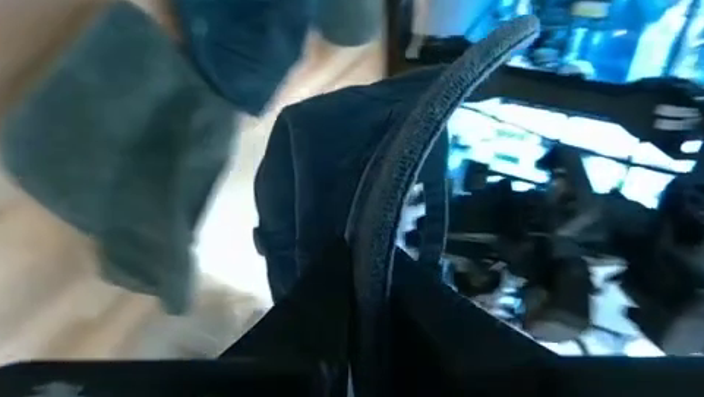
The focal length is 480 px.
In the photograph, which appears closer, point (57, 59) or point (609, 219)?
point (57, 59)

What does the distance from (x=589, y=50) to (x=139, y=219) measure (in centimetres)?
494.3

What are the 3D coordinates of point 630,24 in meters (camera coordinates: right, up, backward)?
(2.421, 1.523, -4.240)

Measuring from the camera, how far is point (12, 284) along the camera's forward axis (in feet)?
1.022

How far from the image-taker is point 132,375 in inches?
1.37

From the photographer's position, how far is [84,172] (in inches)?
11.98

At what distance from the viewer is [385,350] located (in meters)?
0.083

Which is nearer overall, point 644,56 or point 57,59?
point 57,59

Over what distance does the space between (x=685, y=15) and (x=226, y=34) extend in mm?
4899

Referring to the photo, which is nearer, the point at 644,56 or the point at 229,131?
the point at 229,131

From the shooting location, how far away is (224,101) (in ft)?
1.324

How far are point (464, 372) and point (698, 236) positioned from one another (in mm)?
400

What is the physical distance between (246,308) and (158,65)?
366mm

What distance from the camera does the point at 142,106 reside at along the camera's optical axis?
315mm

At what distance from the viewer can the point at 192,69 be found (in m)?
0.377

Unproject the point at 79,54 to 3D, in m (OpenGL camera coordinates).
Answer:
(-0.165, 0.087, -0.274)

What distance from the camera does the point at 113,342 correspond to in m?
0.413

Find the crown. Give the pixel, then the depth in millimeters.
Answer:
(311,172), 123 millimeters
